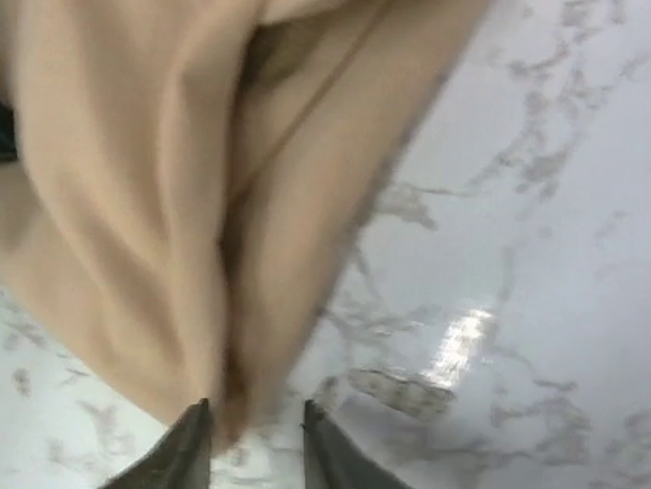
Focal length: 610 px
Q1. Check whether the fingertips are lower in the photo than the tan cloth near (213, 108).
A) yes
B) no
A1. A)

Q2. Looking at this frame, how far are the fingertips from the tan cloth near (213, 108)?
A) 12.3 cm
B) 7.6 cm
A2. B)

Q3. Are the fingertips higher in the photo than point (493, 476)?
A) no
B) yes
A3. B)

